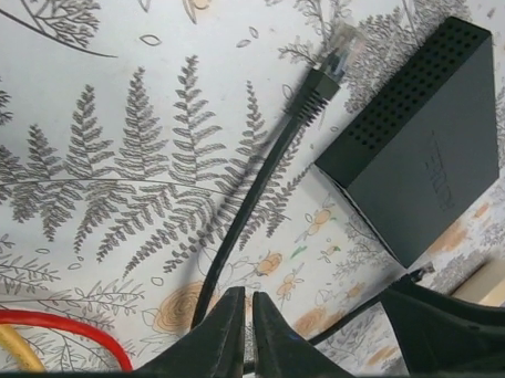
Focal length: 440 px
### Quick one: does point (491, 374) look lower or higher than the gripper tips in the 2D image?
Lower.

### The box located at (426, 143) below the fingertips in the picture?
No.

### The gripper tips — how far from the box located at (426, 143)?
14.5 centimeters.

